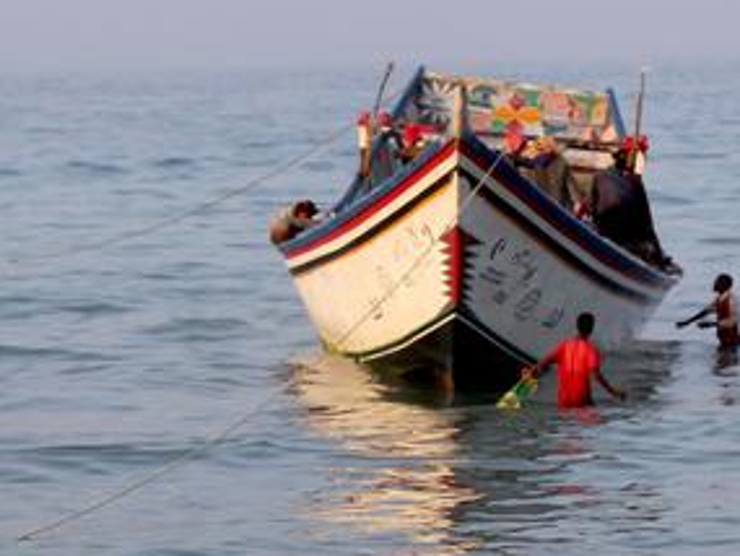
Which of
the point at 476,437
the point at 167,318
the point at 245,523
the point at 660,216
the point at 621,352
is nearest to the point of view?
the point at 245,523

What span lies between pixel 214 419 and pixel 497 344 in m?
3.06

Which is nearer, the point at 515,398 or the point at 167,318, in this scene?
the point at 515,398

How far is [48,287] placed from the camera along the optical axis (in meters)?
42.0

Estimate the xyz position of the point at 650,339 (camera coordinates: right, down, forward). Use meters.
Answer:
(3.51, 0.76, 32.38)

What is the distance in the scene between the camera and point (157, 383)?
30.1m

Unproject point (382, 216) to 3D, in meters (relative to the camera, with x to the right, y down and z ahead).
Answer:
(0.13, -0.60, 25.52)

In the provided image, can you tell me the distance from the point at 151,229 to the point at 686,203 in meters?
14.1

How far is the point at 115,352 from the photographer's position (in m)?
33.3

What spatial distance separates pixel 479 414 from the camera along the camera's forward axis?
1011 inches

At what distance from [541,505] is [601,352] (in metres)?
7.35

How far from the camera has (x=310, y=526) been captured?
67.2ft

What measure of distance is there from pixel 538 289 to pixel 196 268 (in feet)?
66.1

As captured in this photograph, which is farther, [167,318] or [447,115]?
[167,318]

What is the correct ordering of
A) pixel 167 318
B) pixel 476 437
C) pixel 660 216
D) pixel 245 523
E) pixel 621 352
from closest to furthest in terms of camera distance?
pixel 245 523 → pixel 476 437 → pixel 621 352 → pixel 167 318 → pixel 660 216

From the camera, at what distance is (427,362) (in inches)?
1038

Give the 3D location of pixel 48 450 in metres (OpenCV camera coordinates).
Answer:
(-3.10, 1.66, 24.76)

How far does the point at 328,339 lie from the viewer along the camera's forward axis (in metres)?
28.8

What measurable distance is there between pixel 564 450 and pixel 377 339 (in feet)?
12.2

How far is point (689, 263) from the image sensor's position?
45.9m

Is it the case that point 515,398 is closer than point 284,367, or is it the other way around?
point 515,398

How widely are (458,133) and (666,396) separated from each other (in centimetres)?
459

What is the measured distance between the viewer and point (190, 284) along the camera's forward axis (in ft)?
139
